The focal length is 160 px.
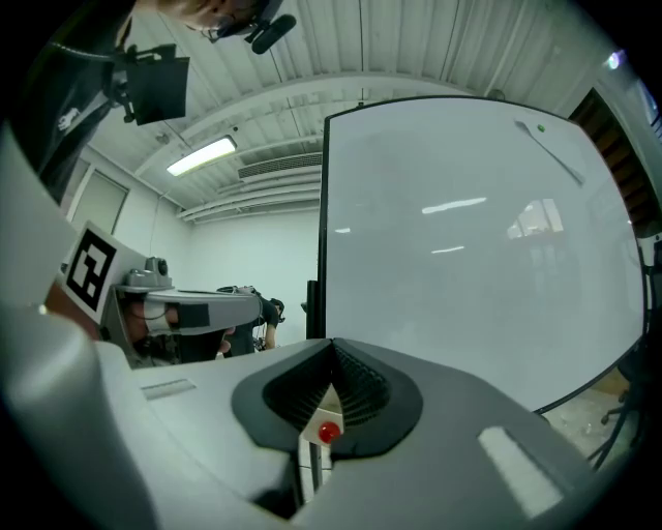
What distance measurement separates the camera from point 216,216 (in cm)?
274.3

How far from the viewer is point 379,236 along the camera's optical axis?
30.1cm

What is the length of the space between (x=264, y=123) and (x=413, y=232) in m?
2.09

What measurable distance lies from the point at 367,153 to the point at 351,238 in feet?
0.79

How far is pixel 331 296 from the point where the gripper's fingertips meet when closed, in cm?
20.3

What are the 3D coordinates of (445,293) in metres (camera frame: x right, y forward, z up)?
(0.200, 0.239, -0.054)

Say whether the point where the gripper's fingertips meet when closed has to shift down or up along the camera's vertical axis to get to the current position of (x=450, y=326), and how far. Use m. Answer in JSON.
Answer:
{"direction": "down", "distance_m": 0.060}

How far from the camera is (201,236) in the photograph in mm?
2801

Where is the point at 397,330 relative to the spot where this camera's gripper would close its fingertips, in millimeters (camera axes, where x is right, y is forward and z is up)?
(124, 150, -70)

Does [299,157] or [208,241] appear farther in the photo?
[208,241]

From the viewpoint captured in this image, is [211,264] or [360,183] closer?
[360,183]

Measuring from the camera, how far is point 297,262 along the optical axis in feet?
8.21

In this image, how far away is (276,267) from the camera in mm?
2527

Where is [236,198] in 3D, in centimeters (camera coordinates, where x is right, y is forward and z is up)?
(-158.1, 221.1, 106.2)

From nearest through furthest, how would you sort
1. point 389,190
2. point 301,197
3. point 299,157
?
point 389,190 → point 299,157 → point 301,197

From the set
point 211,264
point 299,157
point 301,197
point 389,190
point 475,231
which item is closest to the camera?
point 475,231

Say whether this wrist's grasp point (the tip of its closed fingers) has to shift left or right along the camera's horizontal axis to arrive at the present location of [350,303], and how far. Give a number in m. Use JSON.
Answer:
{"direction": "right", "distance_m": 0.041}

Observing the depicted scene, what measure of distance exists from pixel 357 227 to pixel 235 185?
2894 mm

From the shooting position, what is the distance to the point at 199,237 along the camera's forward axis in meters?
2.80

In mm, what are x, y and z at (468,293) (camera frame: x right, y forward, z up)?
(241, 224, -55)

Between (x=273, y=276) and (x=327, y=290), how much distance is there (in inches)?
94.97

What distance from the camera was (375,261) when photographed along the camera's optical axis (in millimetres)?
294

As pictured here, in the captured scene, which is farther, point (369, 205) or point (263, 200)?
point (263, 200)

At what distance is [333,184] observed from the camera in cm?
36.2

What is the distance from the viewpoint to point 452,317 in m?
0.23

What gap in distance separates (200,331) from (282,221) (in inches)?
108.72

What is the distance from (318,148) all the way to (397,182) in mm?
2005
